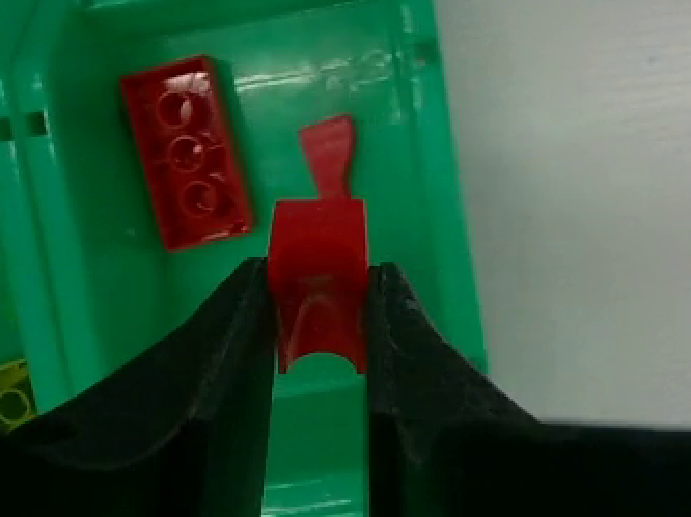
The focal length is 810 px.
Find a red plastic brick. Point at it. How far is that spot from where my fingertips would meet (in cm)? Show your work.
Where the fingertips would meet: at (312, 279), depth ≈ 14.9 cm
Red plastic brick: at (173, 102), depth ≈ 28.4 cm
Ahead = object depth − fingertip depth = 28.4 − 14.9 = 13.5 cm
Right of the fingertips ≈ -5.4 cm
Down from the fingertips ≈ -4.6 cm
Total distance = √(ahead² + right² + down²) = √(13.5² + (-5.4)² + (-4.6)²) = 15.3 cm
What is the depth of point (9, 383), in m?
0.293
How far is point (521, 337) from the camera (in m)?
0.309
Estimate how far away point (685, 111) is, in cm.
29.5
